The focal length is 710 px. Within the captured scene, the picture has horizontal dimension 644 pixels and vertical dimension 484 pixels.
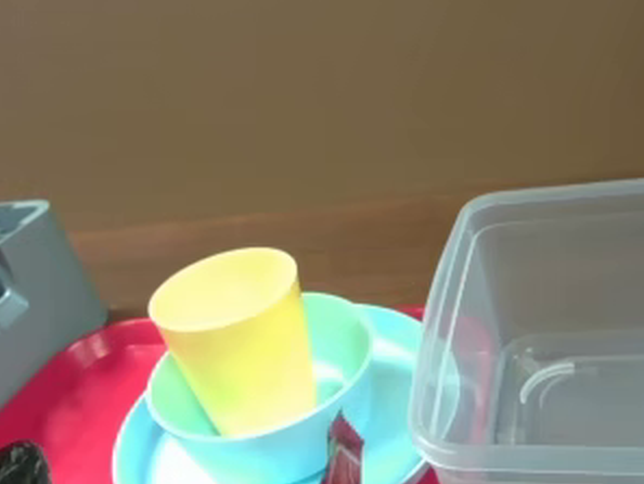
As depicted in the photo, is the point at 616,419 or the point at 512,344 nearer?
the point at 616,419

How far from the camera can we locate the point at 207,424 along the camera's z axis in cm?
36.4

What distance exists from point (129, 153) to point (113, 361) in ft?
0.84

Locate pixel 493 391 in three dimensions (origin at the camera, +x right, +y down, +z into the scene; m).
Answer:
(0.088, 0.076, 0.352)

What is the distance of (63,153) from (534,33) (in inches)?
18.01

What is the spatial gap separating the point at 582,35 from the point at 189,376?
0.40m

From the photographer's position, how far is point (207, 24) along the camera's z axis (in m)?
0.61

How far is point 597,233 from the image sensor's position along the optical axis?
13.49 inches

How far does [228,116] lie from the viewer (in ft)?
2.12

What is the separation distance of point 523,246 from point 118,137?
453mm

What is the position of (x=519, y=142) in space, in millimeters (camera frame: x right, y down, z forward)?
(171, -86, 590)

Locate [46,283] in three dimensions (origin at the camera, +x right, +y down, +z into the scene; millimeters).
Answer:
(-185, 27, 497)

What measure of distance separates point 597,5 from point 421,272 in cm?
24.9

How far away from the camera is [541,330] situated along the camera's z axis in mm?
385

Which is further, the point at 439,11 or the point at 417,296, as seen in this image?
the point at 439,11

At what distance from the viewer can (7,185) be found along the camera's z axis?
74.5cm

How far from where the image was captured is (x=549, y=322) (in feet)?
1.25

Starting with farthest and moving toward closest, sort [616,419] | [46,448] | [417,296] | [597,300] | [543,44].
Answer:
[543,44], [417,296], [46,448], [597,300], [616,419]

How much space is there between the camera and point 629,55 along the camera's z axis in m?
0.53

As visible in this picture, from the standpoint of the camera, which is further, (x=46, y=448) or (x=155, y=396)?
(x=46, y=448)

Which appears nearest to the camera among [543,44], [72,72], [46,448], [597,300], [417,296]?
[597,300]

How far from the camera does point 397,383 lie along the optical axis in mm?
388

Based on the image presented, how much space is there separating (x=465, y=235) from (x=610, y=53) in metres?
0.30
